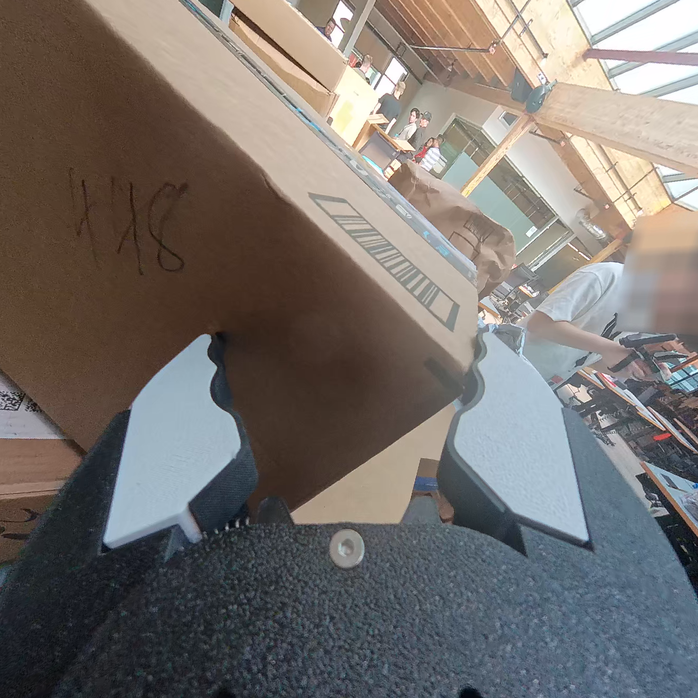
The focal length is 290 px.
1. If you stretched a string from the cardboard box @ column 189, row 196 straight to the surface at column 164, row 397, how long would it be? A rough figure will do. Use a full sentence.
The distance separating the cardboard box @ column 189, row 196 and the surface at column 164, row 397 is roughly 0.07 m.
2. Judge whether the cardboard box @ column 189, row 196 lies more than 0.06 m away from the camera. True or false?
true
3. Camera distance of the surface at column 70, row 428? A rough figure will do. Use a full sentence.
The distance from the camera to the surface at column 70, row 428 is 0.21 m.
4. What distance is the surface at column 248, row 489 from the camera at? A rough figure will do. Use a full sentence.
The surface at column 248, row 489 has a depth from the camera of 0.08 m.
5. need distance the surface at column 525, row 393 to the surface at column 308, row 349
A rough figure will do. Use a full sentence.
The distance from the surface at column 525, row 393 to the surface at column 308, row 349 is 0.08 m.
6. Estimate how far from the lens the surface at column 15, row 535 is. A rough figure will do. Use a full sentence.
From the viewpoint of this photo, the surface at column 15, row 535 is 0.25 m away.
